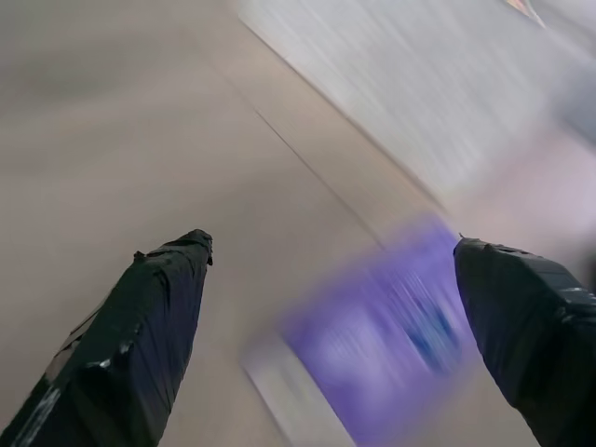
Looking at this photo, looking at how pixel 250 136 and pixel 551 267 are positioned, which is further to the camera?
pixel 250 136

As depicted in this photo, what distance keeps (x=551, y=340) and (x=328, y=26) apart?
31.0 cm

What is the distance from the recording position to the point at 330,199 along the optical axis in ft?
1.002

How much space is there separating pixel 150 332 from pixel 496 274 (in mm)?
72

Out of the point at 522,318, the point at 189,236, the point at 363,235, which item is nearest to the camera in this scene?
the point at 522,318

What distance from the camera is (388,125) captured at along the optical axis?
325 mm

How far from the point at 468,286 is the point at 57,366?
0.090 meters

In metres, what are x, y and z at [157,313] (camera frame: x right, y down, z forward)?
(-0.024, 0.016, 0.066)

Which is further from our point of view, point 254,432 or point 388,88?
point 388,88

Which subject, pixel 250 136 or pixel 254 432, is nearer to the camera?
pixel 254 432

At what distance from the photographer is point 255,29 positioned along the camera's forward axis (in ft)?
1.229

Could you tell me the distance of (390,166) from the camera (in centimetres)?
33.9

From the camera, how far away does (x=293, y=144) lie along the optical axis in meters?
0.332

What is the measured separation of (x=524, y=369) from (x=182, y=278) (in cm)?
7.1

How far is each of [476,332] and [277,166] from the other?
0.244 meters

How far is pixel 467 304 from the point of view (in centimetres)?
9.5

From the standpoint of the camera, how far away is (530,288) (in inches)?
2.70

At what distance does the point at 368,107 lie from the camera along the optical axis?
1.067 feet

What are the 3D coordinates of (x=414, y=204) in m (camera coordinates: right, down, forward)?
(0.106, -0.016, 0.320)

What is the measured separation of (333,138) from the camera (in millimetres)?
346

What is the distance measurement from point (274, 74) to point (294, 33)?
5.0 cm

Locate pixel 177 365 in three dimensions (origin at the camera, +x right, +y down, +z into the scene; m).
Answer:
(-0.024, 0.030, 0.076)

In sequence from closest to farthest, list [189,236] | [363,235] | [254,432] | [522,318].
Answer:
[522,318] → [189,236] → [254,432] → [363,235]
